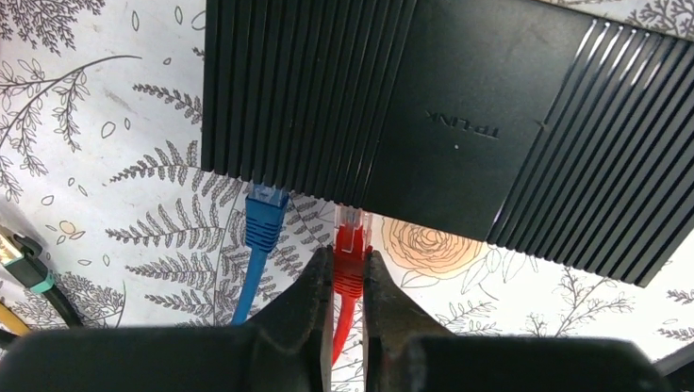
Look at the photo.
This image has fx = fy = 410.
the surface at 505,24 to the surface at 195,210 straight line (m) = 0.13
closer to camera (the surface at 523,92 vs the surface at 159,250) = surface at 523,92
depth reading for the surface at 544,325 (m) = 0.17
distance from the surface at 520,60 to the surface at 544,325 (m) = 0.12
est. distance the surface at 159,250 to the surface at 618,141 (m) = 0.17
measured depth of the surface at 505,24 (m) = 0.09
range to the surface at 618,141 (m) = 0.10
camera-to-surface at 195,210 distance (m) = 0.17
